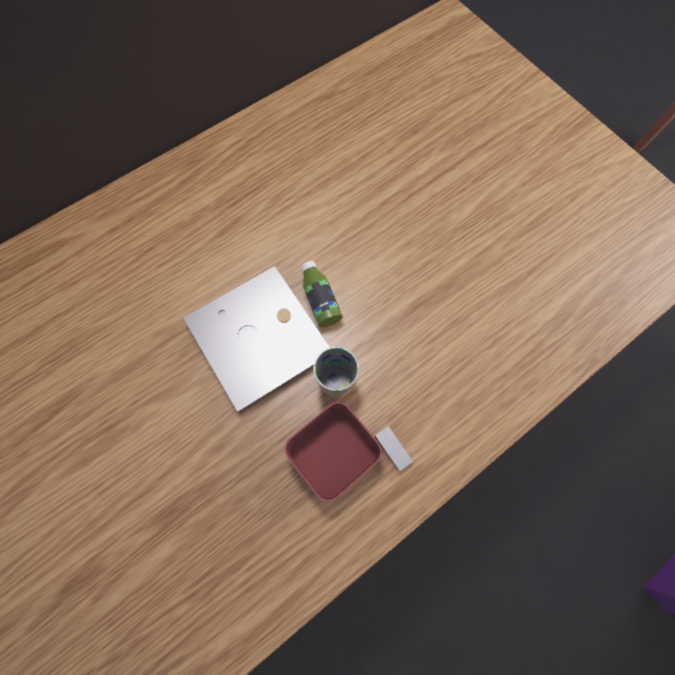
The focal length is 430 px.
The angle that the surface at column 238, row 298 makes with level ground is 0 degrees.
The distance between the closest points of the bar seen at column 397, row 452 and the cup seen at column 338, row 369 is 0.093 meters.
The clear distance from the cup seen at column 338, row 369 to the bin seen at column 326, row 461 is 0.014 meters.
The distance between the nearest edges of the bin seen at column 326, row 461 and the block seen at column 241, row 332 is 0.086 meters.
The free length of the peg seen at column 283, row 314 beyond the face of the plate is 0.009 meters.
